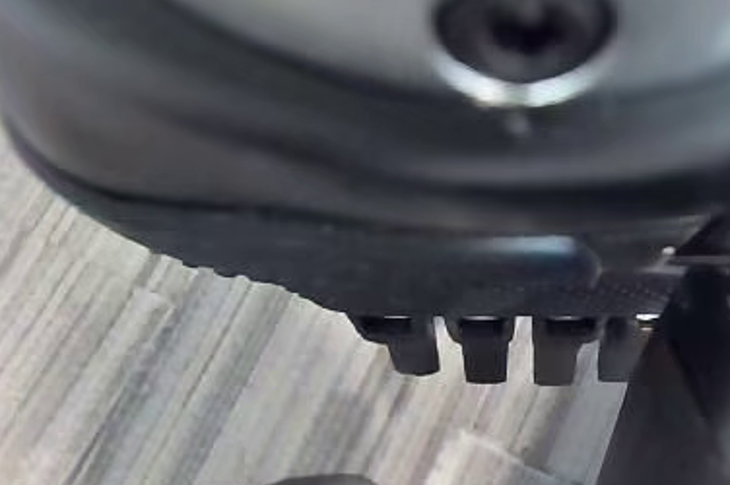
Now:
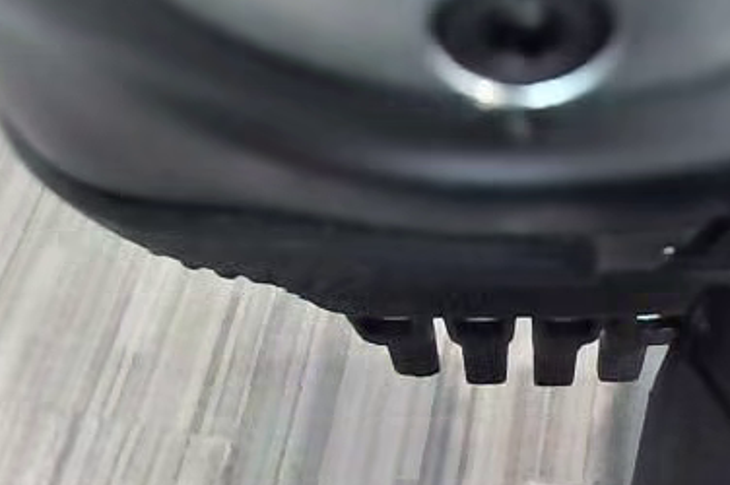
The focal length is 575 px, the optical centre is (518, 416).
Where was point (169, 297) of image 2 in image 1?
hidden
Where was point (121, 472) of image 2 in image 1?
[57, 302]
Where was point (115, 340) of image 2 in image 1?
hidden
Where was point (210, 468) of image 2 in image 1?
[148, 324]
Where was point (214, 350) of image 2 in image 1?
hidden
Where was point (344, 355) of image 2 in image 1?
hidden
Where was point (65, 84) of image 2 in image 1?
on the gripper
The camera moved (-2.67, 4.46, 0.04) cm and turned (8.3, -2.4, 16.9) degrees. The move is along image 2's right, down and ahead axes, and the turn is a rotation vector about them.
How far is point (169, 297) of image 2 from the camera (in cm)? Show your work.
Match in image 1: hidden, so can't triangulate
Estimated depth ≈ 59.4 cm
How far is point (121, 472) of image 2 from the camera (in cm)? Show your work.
Match in image 1: (57, 302)
Lens distortion: small
Without the rotation = (57, 302) rotated by (-8.3, 2.4, -16.9) degrees = (95, 518)
Shift in y = 518 − 472 = 46 px
Pixels from centre = 518 − 416 = 102 px
Depth = (focal length × move down − pixels from centre × move ahead) / shift = (575 × 4.46 − 102 × 0.04) / 46 = (2564.5 − 4.08) / 46 = 2560.42 / 46 = 55.7 cm
